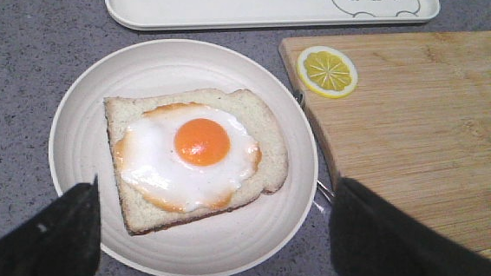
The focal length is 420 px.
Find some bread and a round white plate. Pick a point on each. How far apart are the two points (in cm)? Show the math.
Bread: at (142, 218), depth: about 28.6 cm
Round white plate: at (222, 245), depth: about 29.7 cm
Gap in the image plane: about 5.8 cm
Depth gap = 29.7 - 28.6 = 1.1 cm
Total distance = sqrt(gap in the image plane^2 + depth gap^2) = sqrt(5.8^2 + 1.1^2) = 5.9 cm
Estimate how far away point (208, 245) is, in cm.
29.6
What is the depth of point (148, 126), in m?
0.315
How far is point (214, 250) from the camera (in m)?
0.293
